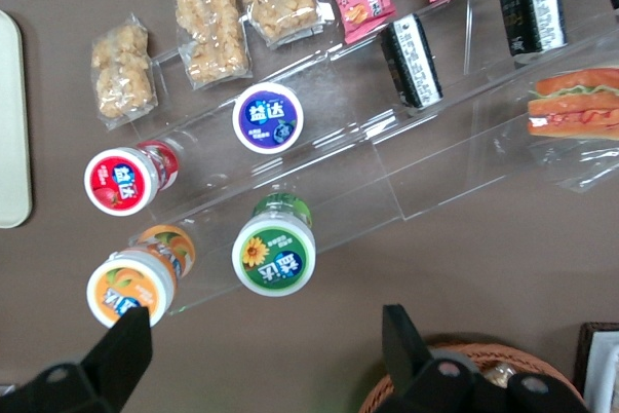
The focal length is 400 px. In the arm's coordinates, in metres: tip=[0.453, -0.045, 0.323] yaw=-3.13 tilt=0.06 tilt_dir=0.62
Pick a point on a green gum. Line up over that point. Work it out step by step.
Green gum: pixel (275, 253)
Spot straight below the gripper: (288, 230)
Gap right in the image: about -0.009 m
Gap up in the image: about -0.016 m
Image right, in the arm's axes = (cos(yaw), sin(yaw)) = (cos(-3.13), sin(-3.13)) = (-1.000, -0.012)
Image up, in the arm's axes = (-sin(yaw), cos(yaw)) = (0.012, -1.000)
Move = gap right * image right + gap up * image up = -0.009 * (-1.000, -0.012) + (-0.016) * (0.012, -1.000) = (0.009, 0.016) m
Goal = tip + move = (0.453, -0.045) + (0.009, 0.016) = (0.462, -0.029) m
Distance to move = sqrt(0.009^2 + 0.016^2) = 0.018 m
Already lined up (within 0.02 m)? 0.018 < 0.02, so yes
